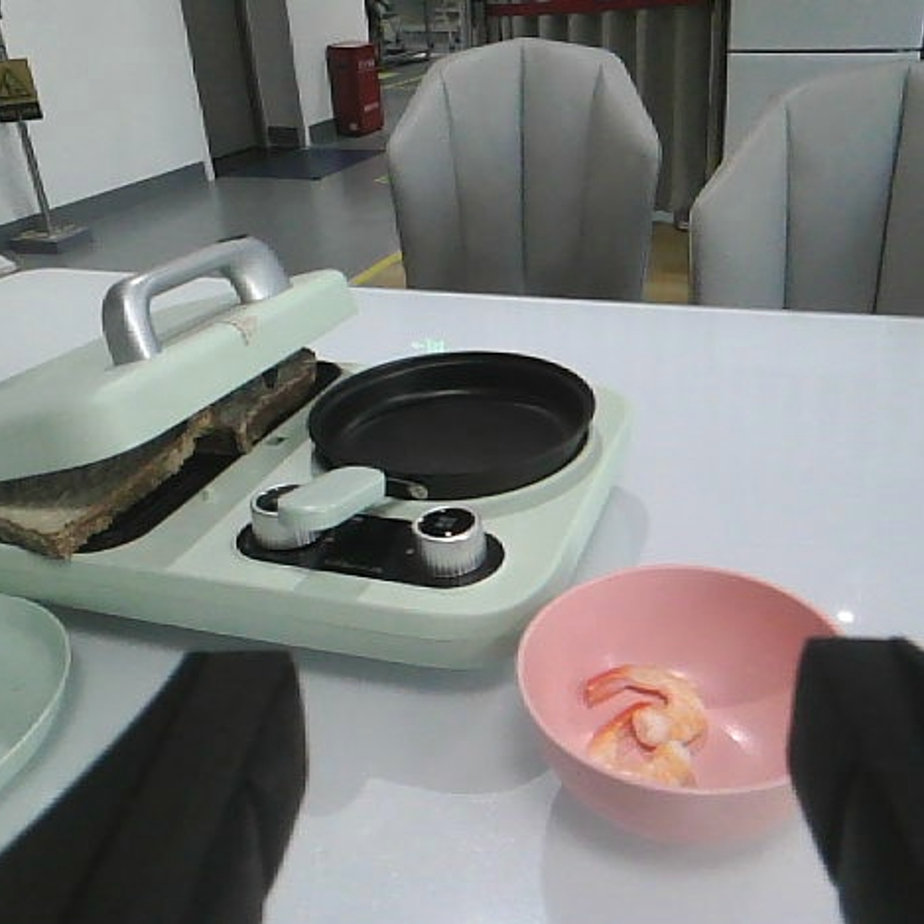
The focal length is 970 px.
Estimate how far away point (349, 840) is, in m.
0.384
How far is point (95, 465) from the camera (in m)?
0.502
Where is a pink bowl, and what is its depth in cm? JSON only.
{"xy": [716, 625], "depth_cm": 43.0}
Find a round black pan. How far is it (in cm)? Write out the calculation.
Position in the image: (458, 424)
Edges: (310, 425), (588, 425)
Size in pixels = 588 - 310 = 278 px
Real size ≈ 15.7 cm
Distance = focal length · real size / size in pixels = 970 · 15.7 / 278 = 54.8 cm
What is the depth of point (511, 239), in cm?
186.4
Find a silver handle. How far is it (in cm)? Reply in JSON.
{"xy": [243, 261], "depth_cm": 54.9}
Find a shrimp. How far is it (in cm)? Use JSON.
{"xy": [672, 720], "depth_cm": 40.7}
